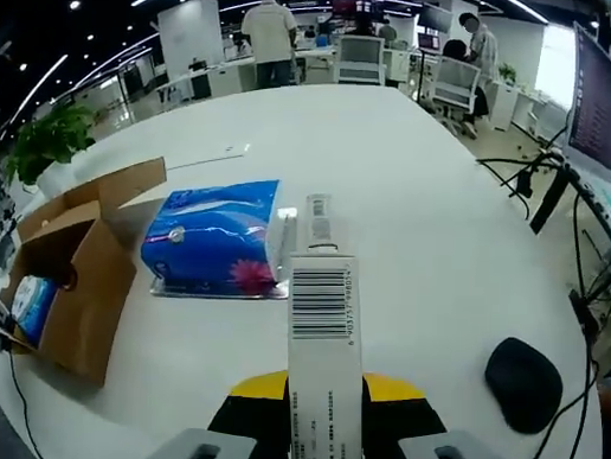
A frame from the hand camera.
true width of the barcode at (319,305): 2.1 cm
farther target (the blue tissue pack at (211,242), the barcode at (319,305)): the blue tissue pack
the black mouse camera distance: 15.0 cm
the black mouse at (510,369)–the blue tissue pack at (211,242) distance: 27.7 cm
